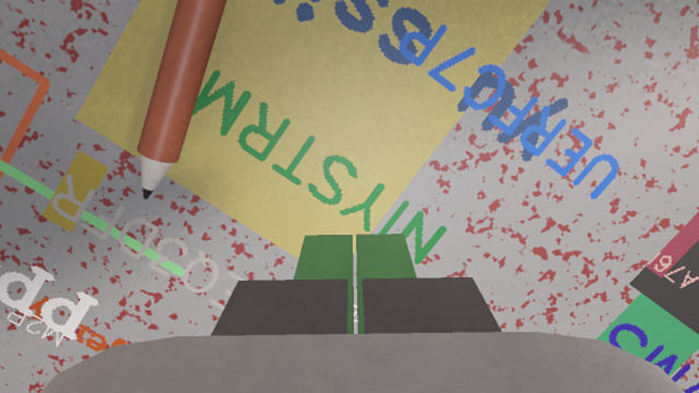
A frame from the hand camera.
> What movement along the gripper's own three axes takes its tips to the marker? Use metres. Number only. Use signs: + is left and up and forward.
+0.068, +0.041, +0.075
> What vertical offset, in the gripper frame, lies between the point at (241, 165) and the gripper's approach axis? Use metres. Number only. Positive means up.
+0.007
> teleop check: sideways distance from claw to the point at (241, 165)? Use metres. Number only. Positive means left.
+0.049
